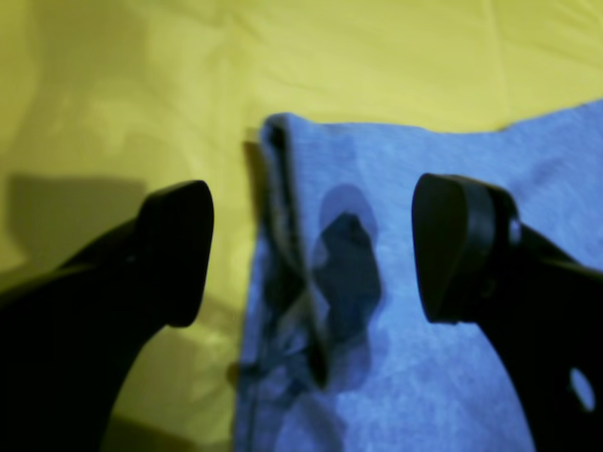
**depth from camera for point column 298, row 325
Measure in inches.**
around 5.9 inches

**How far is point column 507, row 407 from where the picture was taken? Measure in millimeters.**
around 180 millimeters

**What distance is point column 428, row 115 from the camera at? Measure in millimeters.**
around 220 millimeters

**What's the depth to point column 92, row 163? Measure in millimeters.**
around 147 millimeters

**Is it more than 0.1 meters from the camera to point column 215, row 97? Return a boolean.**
true

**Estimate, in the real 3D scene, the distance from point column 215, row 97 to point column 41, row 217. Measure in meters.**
around 0.090 meters

